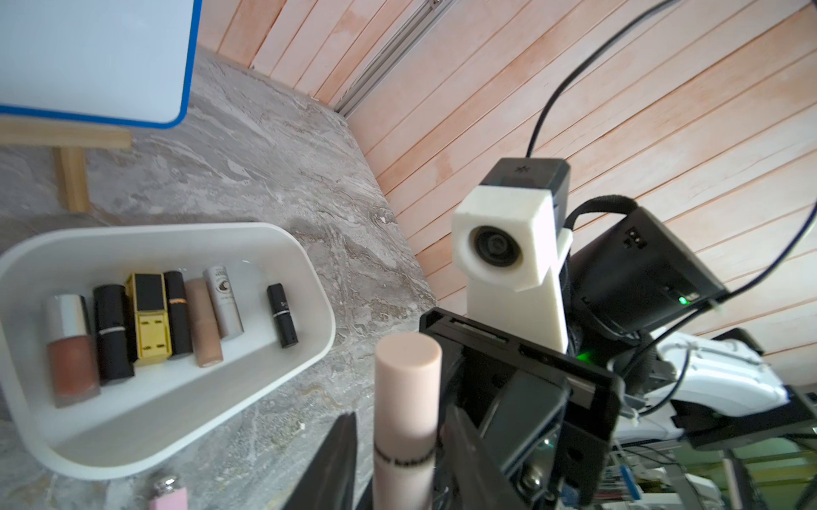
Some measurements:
Q1. Please report the distance between the fingertips and the white storage box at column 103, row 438.
A1. about 26.2 cm

